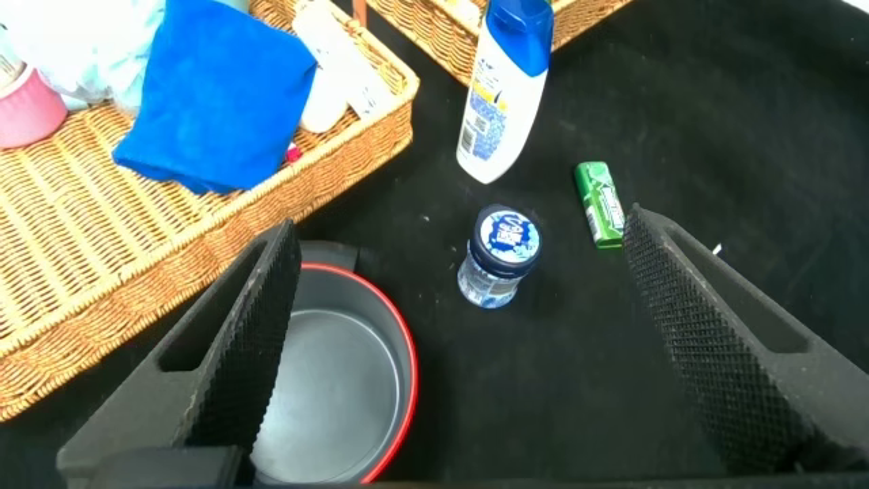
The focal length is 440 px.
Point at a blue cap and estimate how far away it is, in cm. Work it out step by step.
Position in the image: (505, 242)
Edges: (474, 232), (538, 254)
Size in the image = sqrt((538 - 474)**2 + (254 - 232)**2) = 68 px
Actual size ~ 4.5 cm
Depth = focal length * actual size / size in the image = 440 * 4.5 / 68 = 29.1 cm
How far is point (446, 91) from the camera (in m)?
0.461
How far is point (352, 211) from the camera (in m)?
0.384
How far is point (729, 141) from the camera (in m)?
0.459
